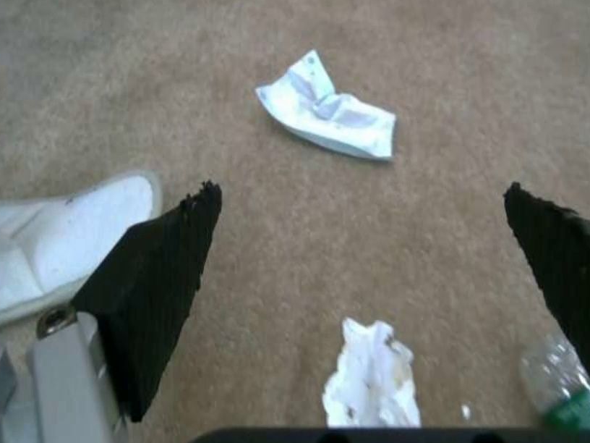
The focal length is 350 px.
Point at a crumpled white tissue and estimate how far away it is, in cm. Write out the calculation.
Position in the image: (372, 380)
Opposite edges: (333, 372), (413, 372)
Apparent size = 413 − 333 = 80 px
Physical size ≈ 6.2 cm
Distance from the camera = focal length × physical size / apparent size = 350 × 6.2 / 80 = 27.1 cm
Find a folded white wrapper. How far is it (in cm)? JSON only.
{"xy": [329, 108], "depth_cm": 38.9}
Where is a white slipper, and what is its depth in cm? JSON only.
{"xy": [69, 234], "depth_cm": 28.4}
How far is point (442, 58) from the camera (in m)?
0.50
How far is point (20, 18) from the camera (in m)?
0.48
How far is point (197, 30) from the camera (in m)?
0.50
